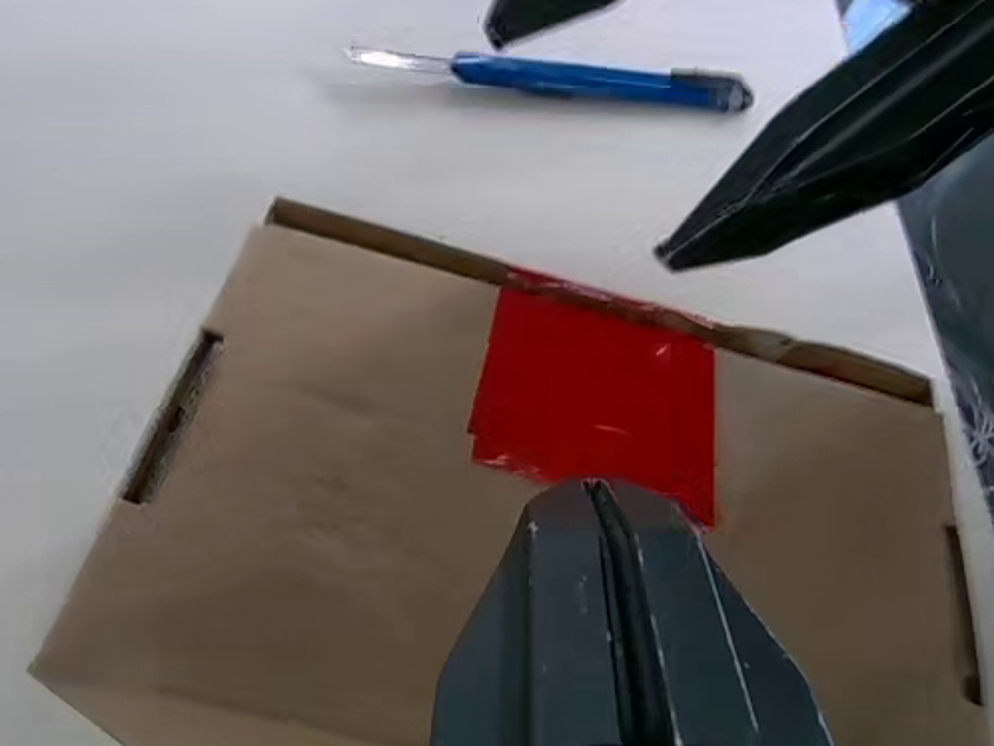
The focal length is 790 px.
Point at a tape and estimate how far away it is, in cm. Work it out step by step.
Pixel: (597, 381)
Opposite edges: (482, 371), (713, 434)
Span in the image = √((713 − 482)² + (434 − 371)²) = 239 px
Actual span ≈ 4.1 cm
Depth = focal length × actual span ÷ span in the image = 790 × 4.1 ÷ 239 = 13.6 cm
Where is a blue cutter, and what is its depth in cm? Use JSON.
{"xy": [585, 78], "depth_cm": 26.1}
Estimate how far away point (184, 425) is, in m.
0.118
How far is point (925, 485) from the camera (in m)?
0.140
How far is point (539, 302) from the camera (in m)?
0.144
